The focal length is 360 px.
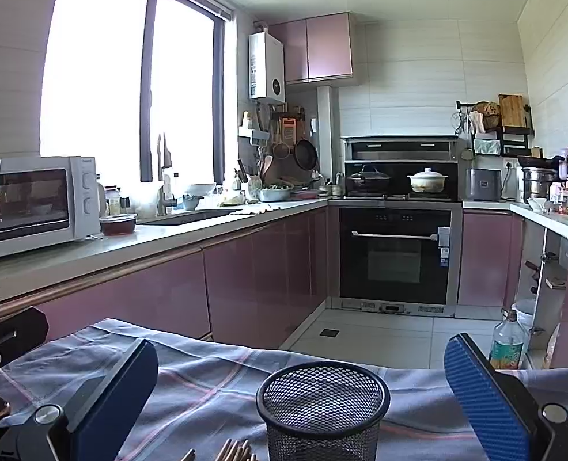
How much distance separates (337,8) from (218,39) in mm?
954

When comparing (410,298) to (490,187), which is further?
(410,298)

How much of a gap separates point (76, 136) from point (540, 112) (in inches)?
111.86

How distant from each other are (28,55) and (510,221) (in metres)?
2.648

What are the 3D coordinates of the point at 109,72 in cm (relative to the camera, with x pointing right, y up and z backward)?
(-87.7, 79.2, -148.8)

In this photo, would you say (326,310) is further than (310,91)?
No

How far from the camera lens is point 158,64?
182.6 cm

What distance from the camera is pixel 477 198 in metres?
2.072

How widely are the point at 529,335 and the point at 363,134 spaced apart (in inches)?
78.10

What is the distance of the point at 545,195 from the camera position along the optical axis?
61.71 inches

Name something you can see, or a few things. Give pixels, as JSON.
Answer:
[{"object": "mesh cup", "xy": [324, 444]}]

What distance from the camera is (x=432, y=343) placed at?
6.103ft

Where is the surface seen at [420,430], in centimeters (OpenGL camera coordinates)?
(12.9, -19.1, -28.0)

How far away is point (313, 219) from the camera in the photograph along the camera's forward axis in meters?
2.227

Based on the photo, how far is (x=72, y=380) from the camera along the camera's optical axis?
1.193 ft

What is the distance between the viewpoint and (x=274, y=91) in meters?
2.573

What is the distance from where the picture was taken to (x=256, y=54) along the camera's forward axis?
2.425m

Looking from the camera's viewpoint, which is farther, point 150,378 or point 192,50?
point 192,50
